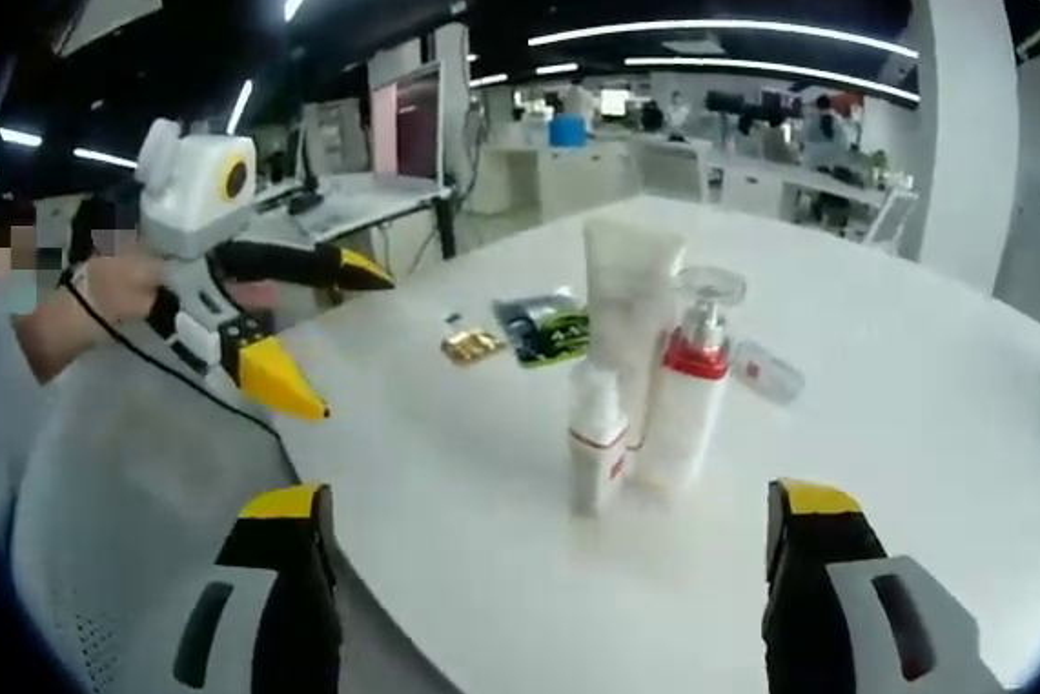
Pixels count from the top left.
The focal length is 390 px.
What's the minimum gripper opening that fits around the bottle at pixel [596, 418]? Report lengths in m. About 0.031 metres.
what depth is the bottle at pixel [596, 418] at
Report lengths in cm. About 20.3 centimetres.
